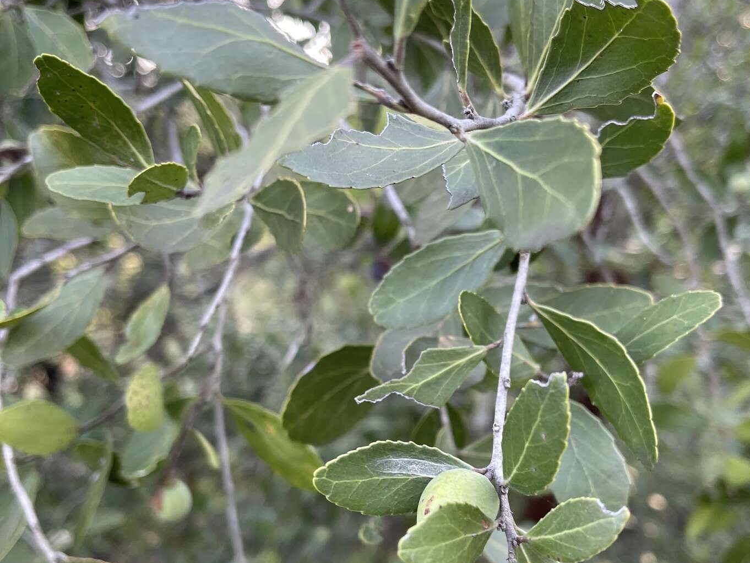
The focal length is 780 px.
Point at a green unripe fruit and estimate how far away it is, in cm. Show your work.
Pixel: (459, 493)
Edges: (419, 497), (495, 492)
Apparent size = sqrt((495 - 419)^2 + (497 - 492)^2) = 76 px
Actual size ≈ 1.3 cm
Distance from the camera = focal length * actual size / apparent size = 780 * 1.3 / 76 = 13.3 cm
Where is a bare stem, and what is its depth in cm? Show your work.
Pixel: (502, 408)
Edges: (509, 559), (522, 252)
Apparent size = sqrt((522 - 509)^2 + (559 - 252)^2) = 307 px
Actual size ≈ 5.8 cm
Distance from the camera = focal length * actual size / apparent size = 780 * 5.8 / 307 = 14.7 cm
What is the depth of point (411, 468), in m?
0.145
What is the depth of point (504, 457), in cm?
14.5
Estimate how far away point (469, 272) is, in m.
0.179
